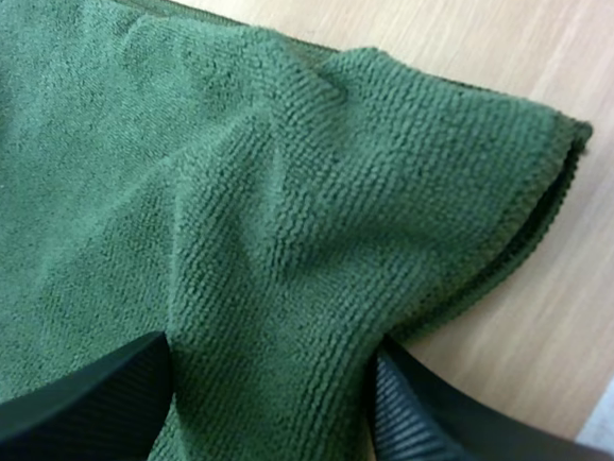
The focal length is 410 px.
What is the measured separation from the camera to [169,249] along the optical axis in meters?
0.15

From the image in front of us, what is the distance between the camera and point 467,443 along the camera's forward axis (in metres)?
0.06

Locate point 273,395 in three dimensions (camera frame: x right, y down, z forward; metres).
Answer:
(-0.009, 0.047, 0.115)

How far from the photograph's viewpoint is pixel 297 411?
0.11 meters

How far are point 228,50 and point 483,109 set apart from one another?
0.09 m

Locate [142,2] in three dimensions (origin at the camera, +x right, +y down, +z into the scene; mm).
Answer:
(-79, -110, 201)

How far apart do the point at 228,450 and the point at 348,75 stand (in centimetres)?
11.4

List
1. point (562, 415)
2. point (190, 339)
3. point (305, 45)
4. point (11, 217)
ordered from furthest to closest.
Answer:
point (11, 217) → point (305, 45) → point (190, 339) → point (562, 415)

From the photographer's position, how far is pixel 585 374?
0.320ft

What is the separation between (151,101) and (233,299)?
101 millimetres

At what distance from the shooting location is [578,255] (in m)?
0.10

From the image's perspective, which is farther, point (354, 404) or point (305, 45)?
point (305, 45)

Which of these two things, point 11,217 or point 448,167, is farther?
point 11,217

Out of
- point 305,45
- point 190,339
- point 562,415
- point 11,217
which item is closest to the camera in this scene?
point 562,415

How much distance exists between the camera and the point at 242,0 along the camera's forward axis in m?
0.19

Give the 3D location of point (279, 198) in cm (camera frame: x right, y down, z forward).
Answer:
(-0.7, -0.9, 11.4)

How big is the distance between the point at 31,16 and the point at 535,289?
0.27 metres

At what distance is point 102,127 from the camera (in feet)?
0.62

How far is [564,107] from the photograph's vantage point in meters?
0.11

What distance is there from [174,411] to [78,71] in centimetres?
16.7

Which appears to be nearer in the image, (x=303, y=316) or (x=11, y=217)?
(x=303, y=316)

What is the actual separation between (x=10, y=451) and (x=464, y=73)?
0.466 feet

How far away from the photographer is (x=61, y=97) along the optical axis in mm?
207
